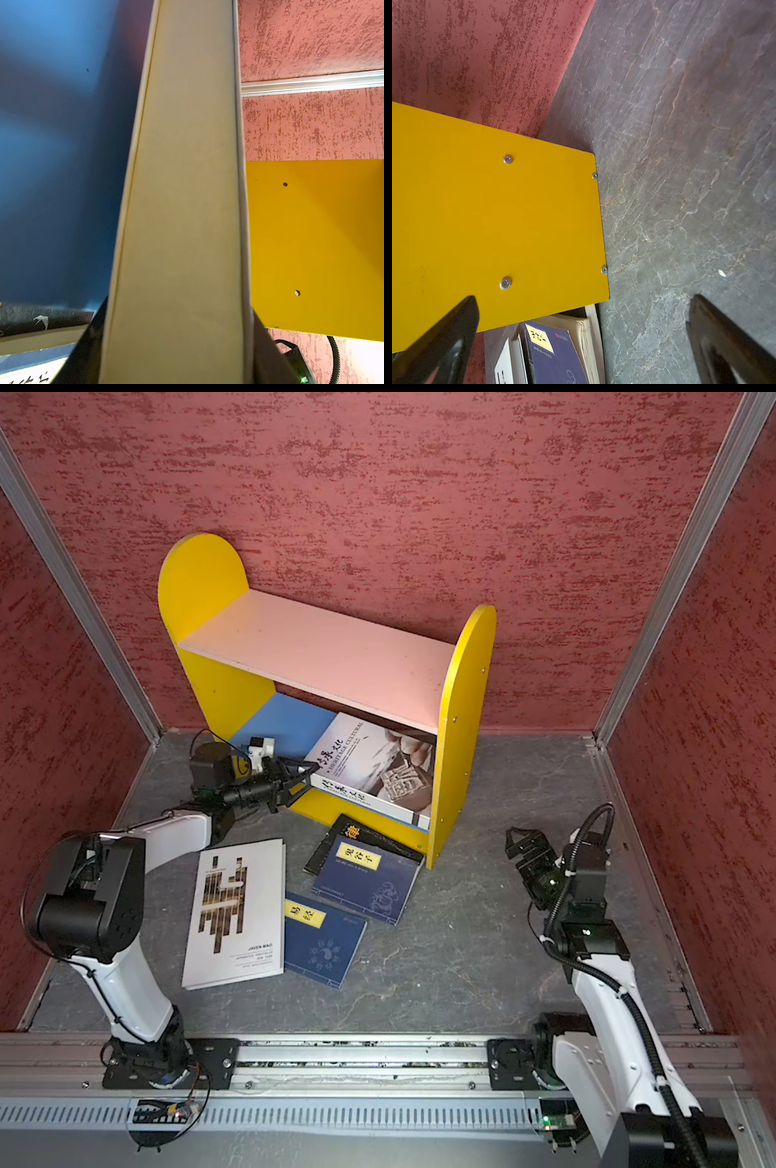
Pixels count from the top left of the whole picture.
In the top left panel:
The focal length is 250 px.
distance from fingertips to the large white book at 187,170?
5 centimetres.
